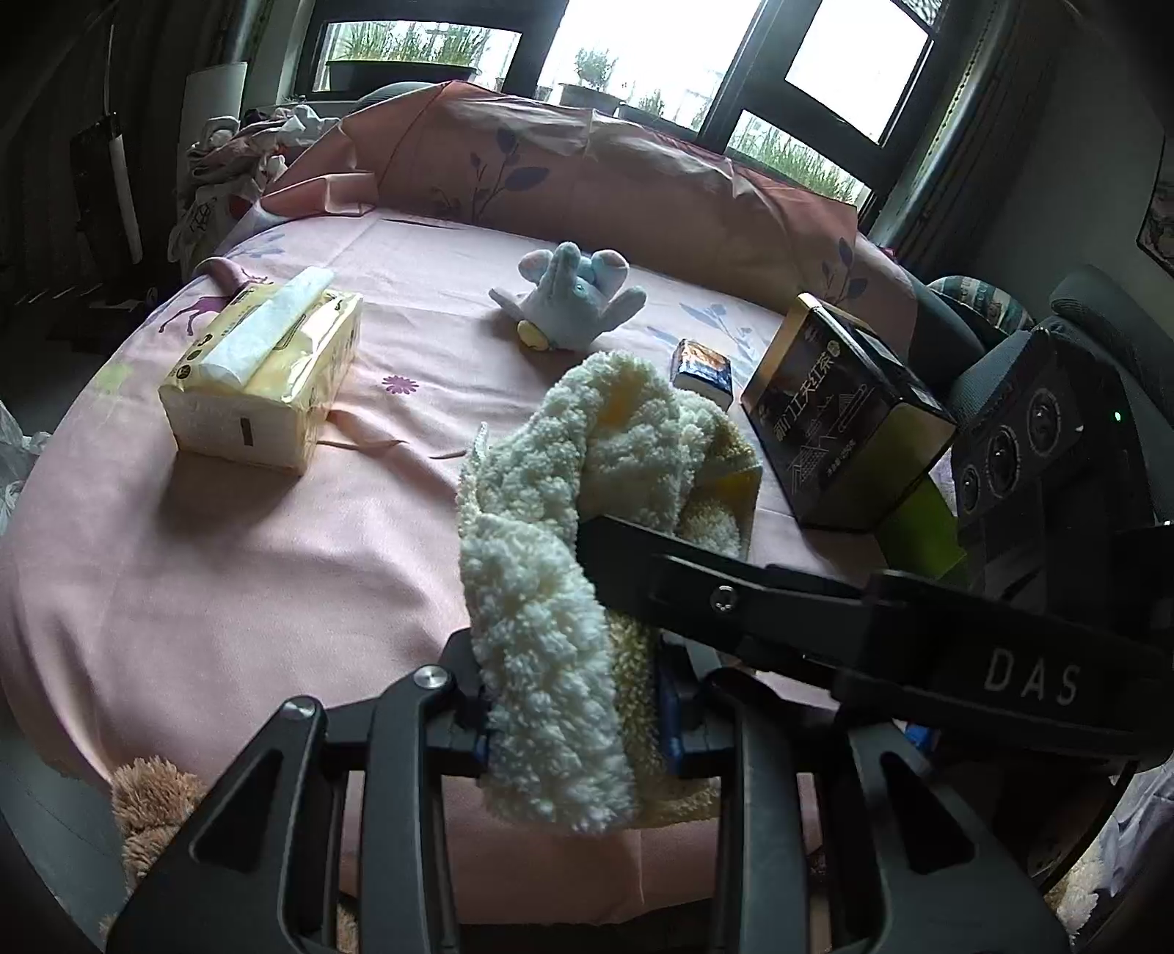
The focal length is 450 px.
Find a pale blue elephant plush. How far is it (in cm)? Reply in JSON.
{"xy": [573, 294], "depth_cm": 31.6}
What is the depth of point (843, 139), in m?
0.968
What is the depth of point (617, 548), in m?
0.091
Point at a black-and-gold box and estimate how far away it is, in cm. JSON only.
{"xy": [844, 419], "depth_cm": 26.2}
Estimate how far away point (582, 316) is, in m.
0.327
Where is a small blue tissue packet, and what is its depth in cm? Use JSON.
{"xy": [701, 371], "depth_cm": 35.4}
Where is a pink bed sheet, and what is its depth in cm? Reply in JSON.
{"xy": [221, 558], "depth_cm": 15.3}
